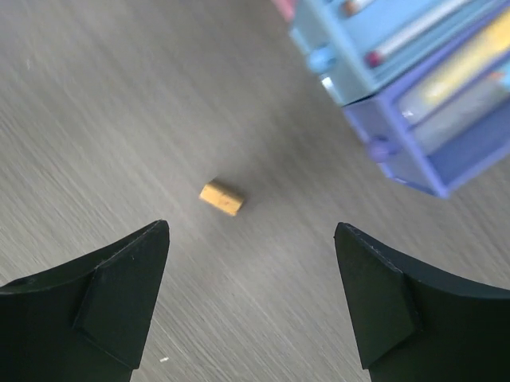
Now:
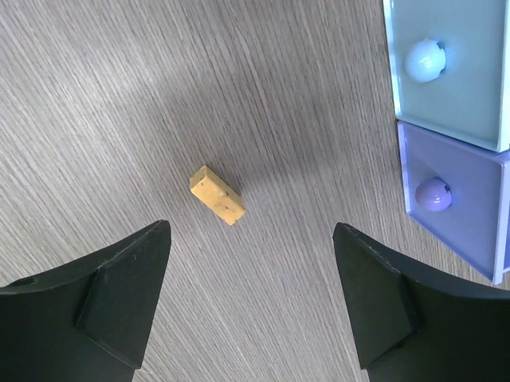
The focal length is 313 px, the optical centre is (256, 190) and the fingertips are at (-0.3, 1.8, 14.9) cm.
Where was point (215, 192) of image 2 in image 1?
[217, 193]
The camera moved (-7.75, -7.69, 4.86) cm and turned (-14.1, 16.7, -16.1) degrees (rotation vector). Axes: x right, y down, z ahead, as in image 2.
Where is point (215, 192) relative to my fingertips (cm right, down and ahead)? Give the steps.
Same point in image 1: (217, 193)
Lens distortion: small
Without the rotation = (217, 193) rotated by (14.1, -16.7, 16.1) degrees = (128, 85)
Shift in y = 85 - 192 = -107 px
Pixels from centre = 85 - 190 = -105 px
Depth = (focal length * move down - pixels from centre * move ahead) / shift = (313 * (-7.69) - (-105) * 4.86) / (-107) = (-2406.97 - (-510.3)) / (-107) = -1896.67 / (-107) = 17.7 cm
Right of the camera = (x - centre x) * depth / focal length = (215 - 256) * 17.7 / 313 = -2.3 cm
Down from the camera = (y - centre y) * depth / focal length = (192 - 190) * 17.7 / 313 = 0.1 cm
Offset = (right, down, depth) - fingertips = (-2.3, 0.1, 17.7) - (-0.3, 1.8, 14.9) = (-2.0, -1.7, 2.8) cm
Is that point where the fingertips would close? no
